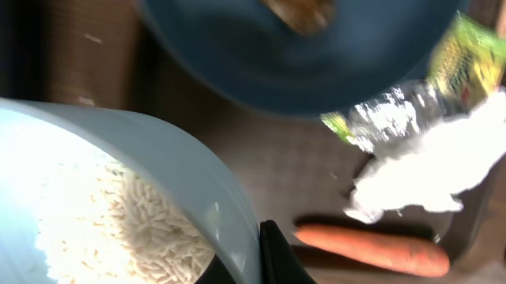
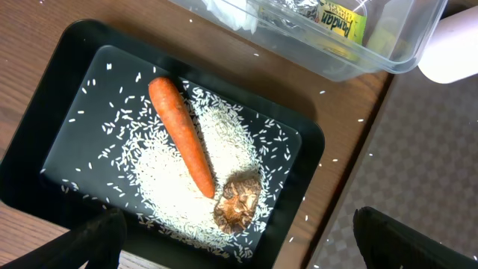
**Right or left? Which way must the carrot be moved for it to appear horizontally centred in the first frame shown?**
left

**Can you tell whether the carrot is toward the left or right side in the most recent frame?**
left

